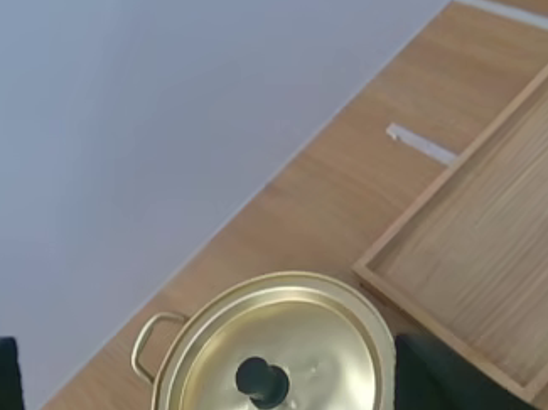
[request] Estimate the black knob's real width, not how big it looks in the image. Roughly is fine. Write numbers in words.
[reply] three centimetres
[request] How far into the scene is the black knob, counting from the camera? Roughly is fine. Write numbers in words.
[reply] thirty-nine centimetres
